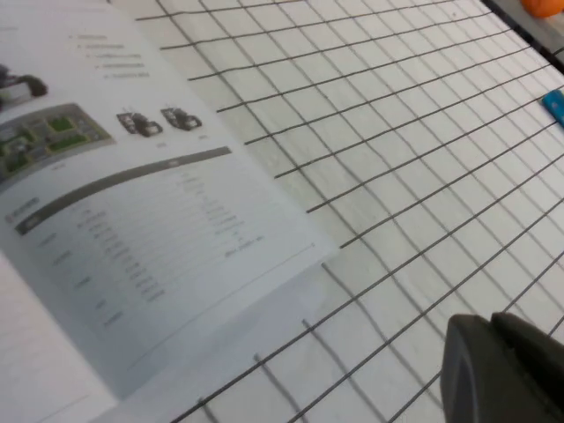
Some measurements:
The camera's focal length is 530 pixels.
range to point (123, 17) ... 46.6 cm
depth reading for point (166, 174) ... 36.5 cm
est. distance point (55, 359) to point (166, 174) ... 13.9 cm
